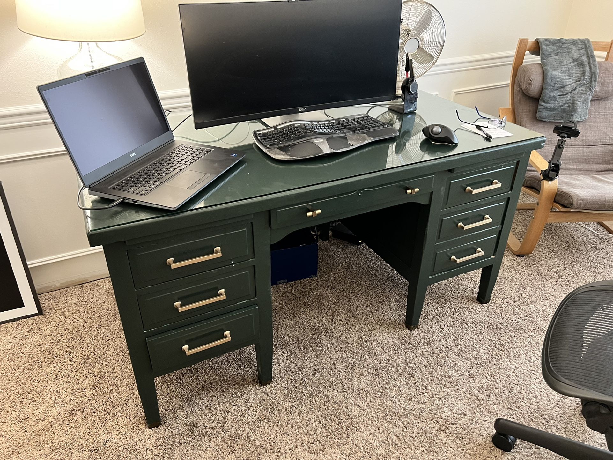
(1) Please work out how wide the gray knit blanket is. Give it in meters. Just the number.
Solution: 0.23
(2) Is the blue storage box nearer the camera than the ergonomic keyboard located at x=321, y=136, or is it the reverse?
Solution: ergonomic keyboard
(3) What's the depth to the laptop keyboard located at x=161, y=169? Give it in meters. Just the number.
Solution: 1.60
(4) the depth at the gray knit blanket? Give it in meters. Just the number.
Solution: 2.61
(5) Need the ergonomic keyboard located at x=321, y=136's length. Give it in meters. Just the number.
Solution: 0.41
